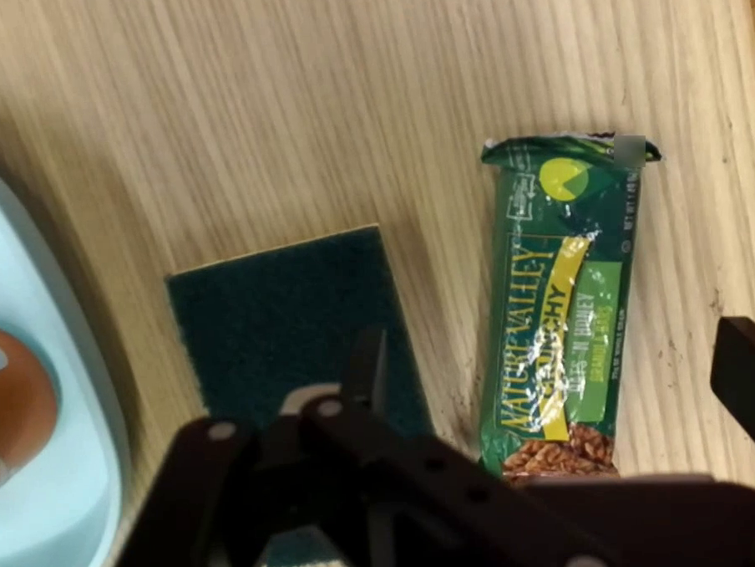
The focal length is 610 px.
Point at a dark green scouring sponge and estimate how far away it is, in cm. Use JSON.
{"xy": [276, 306], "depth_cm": 19.4}
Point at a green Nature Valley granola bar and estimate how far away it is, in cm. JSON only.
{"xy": [569, 181], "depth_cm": 18.2}
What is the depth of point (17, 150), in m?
0.199
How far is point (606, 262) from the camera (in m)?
0.186
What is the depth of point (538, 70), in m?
0.195
